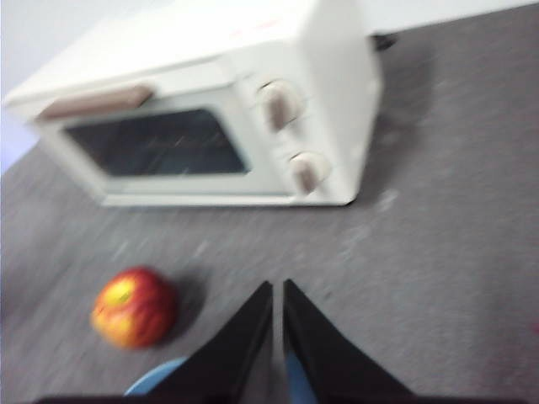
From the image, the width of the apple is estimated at 73 mm.
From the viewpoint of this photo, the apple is 338 mm away.
